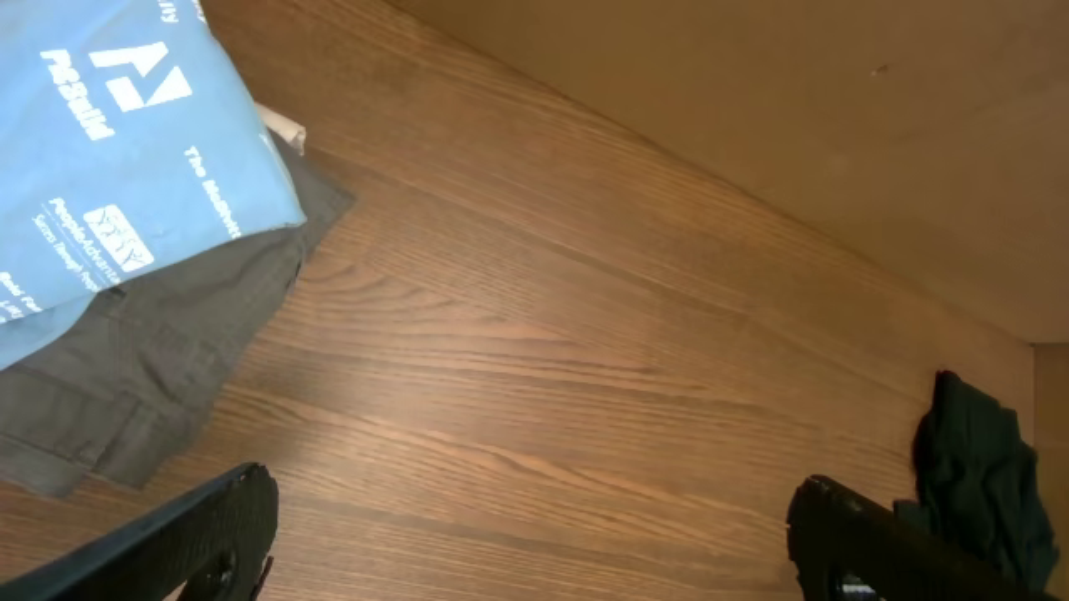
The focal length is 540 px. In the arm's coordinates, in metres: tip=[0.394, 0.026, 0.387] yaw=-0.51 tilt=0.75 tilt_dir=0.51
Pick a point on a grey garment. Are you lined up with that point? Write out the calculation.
Grey garment: at (109, 394)
Where the gripper would land if lowered vertically: (321, 411)
Gap right in the image ≈ -0.130 m
Gap up in the image ≈ 0.012 m
Image right, in the arm's axes = (cos(yaw), sin(yaw)) = (cos(-0.51), sin(-0.51)) = (0.873, -0.488)
Image up, in the arm's axes = (-sin(yaw), cos(yaw)) = (0.488, 0.873)
Move = gap right × image right + gap up × image up = -0.130 × (0.873, -0.488) + 0.012 × (0.488, 0.873) = (-0.108, 0.074) m
Goal = tip + move = (0.394, 0.026) + (-0.108, 0.074) = (0.286, 0.100) m
Length of the move = √((-0.108)² + 0.074²) = 0.131 m
Lined up (within 0.02 m)? 0.131 ≥ 0.02, so no
